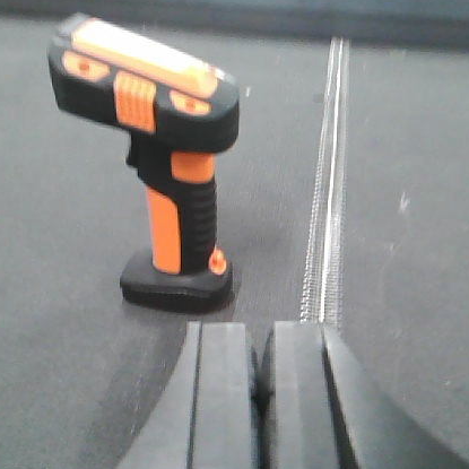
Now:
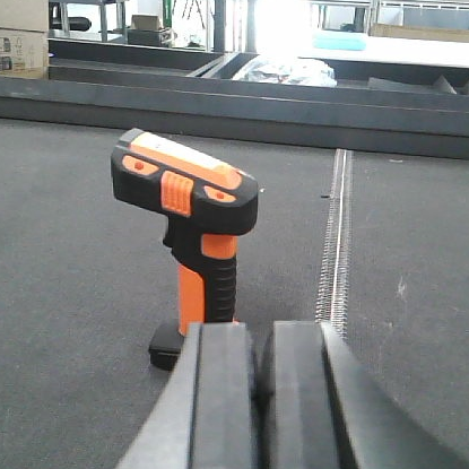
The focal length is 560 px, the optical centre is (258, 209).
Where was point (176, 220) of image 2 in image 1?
[139, 137]
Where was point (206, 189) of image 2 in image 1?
[172, 97]
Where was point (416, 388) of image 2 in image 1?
[420, 319]
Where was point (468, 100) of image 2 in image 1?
out of view
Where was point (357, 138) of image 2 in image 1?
[355, 27]
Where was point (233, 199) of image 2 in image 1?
[207, 110]
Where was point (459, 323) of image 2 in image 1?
[467, 243]
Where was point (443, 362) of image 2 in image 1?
[450, 288]
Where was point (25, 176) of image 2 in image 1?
out of view
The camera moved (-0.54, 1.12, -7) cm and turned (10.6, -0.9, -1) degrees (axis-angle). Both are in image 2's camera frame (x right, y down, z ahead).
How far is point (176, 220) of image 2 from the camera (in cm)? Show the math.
Same point in image 1: (139, 137)
Lens distortion: small
Corrected for the turn = (139, 137) rotated by (-10.6, 0.9, 1) degrees = (149, 239)
Parallax in x = 149 - 176 = -27 px
Pixels from centre = 149 - 258 = -109 px
Depth = (focal length * move right - pixels from centre * move ahead) / parallax = (560 * (-0.54) - (-109) * (-7)) / (-27) = (-302.4 - 763) / (-27) = -1065.4 / (-27) = 39.5 cm
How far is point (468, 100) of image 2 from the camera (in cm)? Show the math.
Same point in image 1: out of view, so can't triangulate
Depth ≈ 114.3 cm
